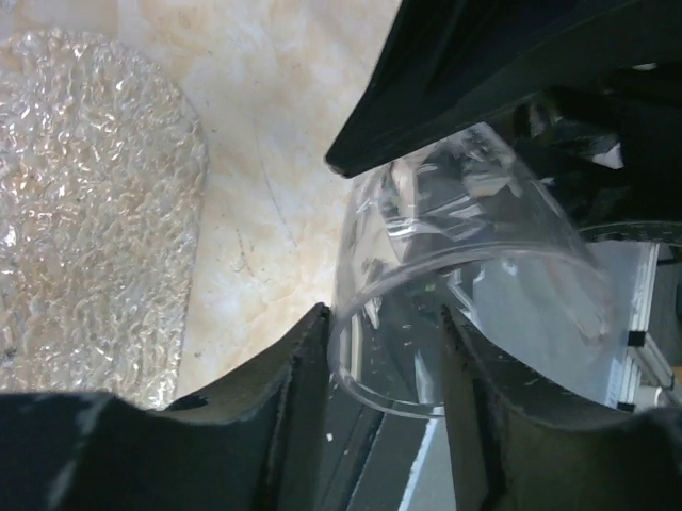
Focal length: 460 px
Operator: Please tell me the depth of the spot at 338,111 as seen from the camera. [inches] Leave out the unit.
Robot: 14.4
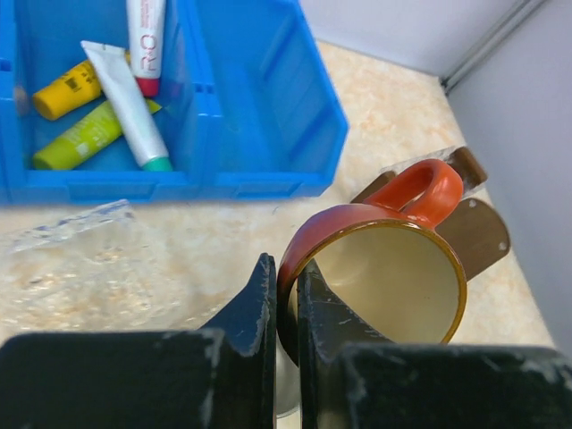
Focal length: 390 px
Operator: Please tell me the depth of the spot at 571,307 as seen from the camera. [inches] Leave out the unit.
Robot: 24.1
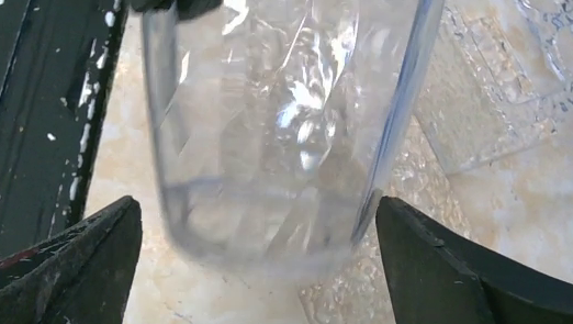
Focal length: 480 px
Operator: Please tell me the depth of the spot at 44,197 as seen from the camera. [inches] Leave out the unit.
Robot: 11.6
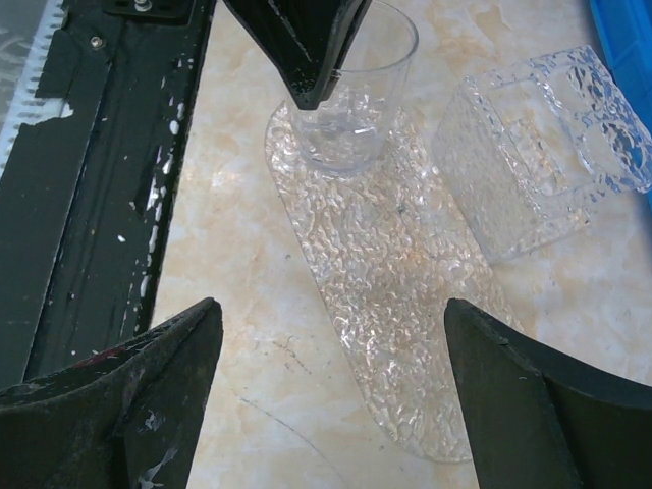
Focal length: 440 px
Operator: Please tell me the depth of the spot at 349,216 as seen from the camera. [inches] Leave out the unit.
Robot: 12.6
